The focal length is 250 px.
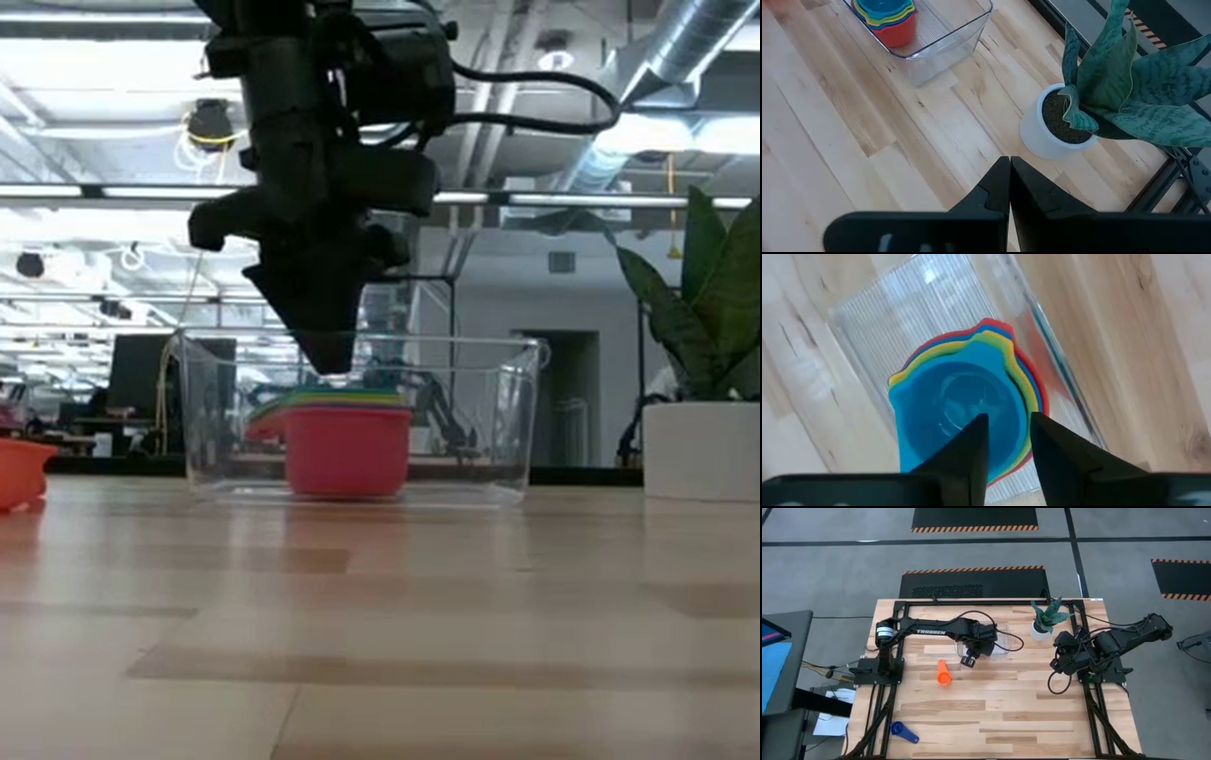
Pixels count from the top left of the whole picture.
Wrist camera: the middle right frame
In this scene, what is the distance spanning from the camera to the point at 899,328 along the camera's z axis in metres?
0.194

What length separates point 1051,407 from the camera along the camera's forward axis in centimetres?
18.8

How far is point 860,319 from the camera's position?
198 mm

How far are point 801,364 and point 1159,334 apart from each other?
0.923 feet

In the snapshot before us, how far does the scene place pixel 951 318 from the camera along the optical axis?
0.187m

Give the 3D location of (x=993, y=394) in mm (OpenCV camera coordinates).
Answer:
(3, 7, 122)

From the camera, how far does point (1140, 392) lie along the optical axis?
17.7 cm

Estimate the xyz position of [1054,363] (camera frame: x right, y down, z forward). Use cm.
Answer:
(5.0, -1.1, 18.2)

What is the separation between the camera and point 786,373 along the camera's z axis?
0.714 ft

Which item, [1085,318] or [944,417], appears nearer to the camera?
[944,417]

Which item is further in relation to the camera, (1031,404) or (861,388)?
(861,388)

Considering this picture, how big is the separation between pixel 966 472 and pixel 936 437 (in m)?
0.071

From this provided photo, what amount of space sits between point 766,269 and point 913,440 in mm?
204

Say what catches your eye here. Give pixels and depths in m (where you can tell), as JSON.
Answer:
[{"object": "teal cup", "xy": [945, 406], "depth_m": 0.127}, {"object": "clear basket", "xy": [883, 323]}]

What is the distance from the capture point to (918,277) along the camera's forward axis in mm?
184

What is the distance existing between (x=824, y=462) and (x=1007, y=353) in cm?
21.8

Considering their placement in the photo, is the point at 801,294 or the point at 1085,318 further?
the point at 801,294

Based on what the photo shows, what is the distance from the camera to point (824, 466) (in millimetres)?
231
